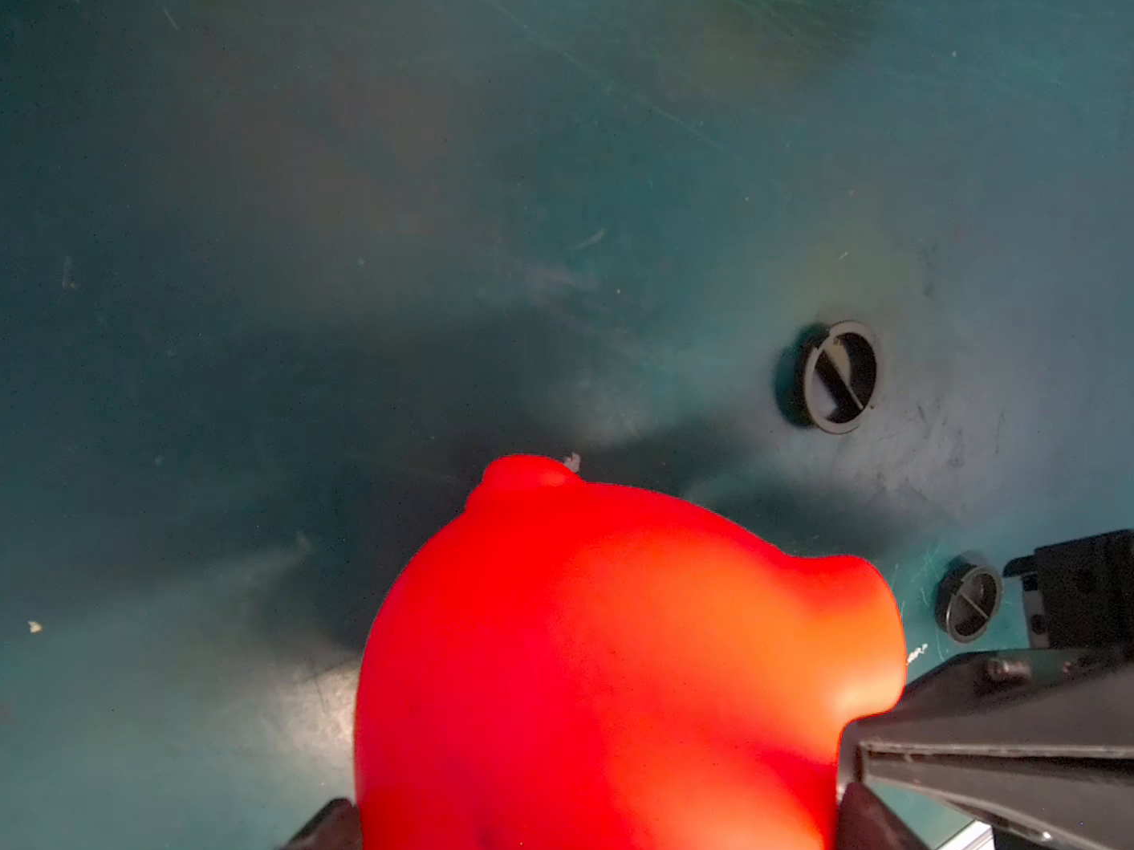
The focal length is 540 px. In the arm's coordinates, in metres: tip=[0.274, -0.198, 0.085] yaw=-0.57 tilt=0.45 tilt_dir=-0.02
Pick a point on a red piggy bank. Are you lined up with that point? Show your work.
Red piggy bank: pixel (619, 673)
Going straight down, the gripper lands at: (594, 776)
Gap right in the image ≈ 0.002 m
Gap up in the image ≈ 0.020 m
Image right, in the arm's axes = (cos(yaw), sin(yaw)) = (cos(-0.57), sin(-0.57)) = (0.842, -0.540)
Image up, in the arm's axes = (-sin(yaw), cos(yaw)) = (0.540, 0.842)
Move = gap right × image right + gap up × image up = 0.002 × (0.842, -0.540) + 0.020 × (0.540, 0.842) = (0.012, 0.016) m
Target = tip + move = (0.274, -0.198) + (0.012, 0.016) = (0.286, -0.182) m
Length of the move = √(0.012² + 0.016²) = 0.02000 m
Lined up (within 0.02 m)? 0.02000 ≥ 0.02, so no
